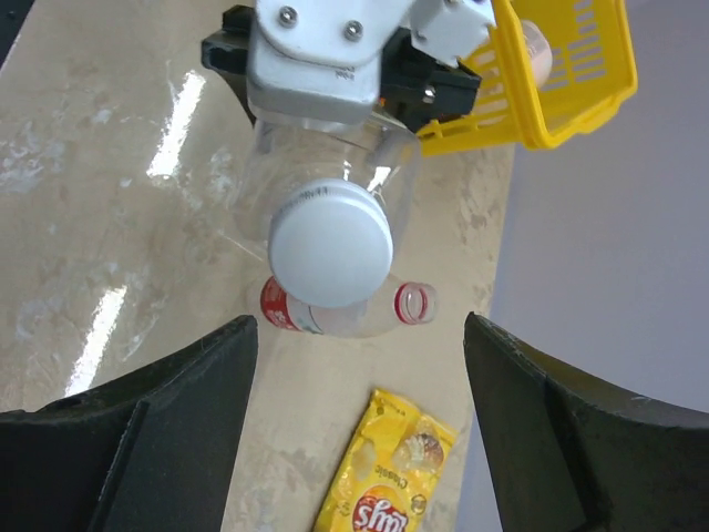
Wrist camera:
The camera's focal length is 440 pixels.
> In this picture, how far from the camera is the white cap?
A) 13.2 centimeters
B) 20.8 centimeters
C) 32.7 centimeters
A) 13.2 centimeters
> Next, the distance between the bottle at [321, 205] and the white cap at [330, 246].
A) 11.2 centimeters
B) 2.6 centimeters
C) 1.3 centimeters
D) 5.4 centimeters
C) 1.3 centimeters
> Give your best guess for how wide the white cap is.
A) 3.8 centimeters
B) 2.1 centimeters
A) 3.8 centimeters
